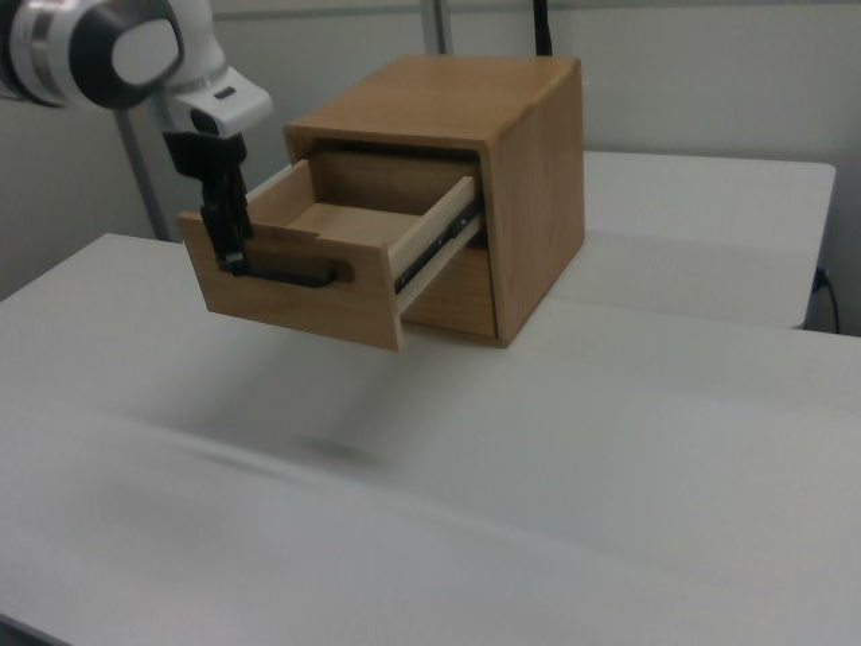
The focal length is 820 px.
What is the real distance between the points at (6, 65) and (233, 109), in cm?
18.8
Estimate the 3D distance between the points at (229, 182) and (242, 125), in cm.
11.2
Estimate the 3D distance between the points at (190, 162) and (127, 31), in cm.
17.0
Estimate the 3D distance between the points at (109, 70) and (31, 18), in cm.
7.8
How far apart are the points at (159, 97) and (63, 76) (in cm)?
11.3
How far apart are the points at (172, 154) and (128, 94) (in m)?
0.136
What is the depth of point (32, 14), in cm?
66.6
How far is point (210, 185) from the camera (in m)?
0.828
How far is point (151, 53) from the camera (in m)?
0.687
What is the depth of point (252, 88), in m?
0.776
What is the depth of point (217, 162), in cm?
81.6
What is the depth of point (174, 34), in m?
0.704
